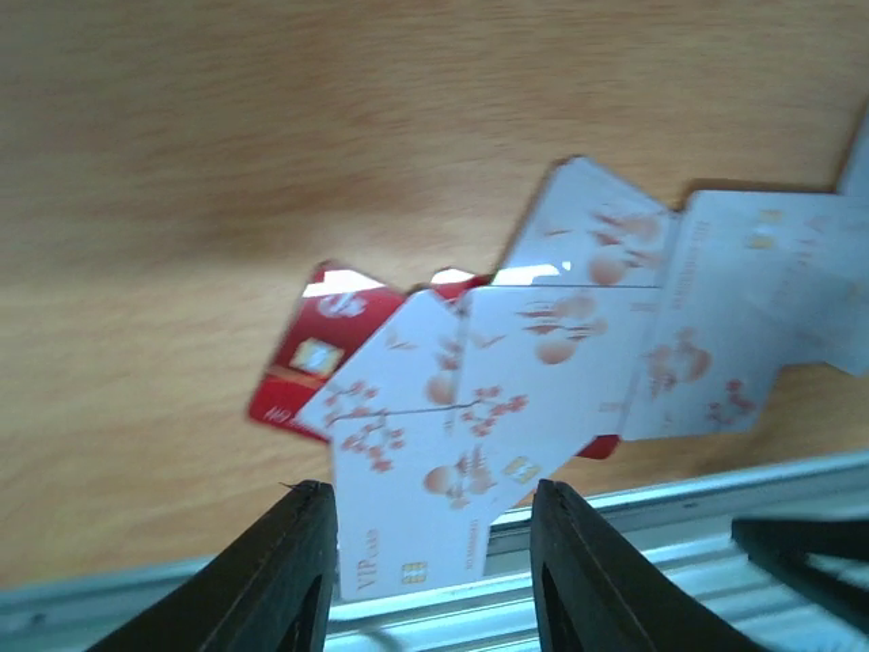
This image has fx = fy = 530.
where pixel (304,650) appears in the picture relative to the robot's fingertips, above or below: below
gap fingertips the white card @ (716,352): 12 cm
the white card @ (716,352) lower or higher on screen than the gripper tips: higher
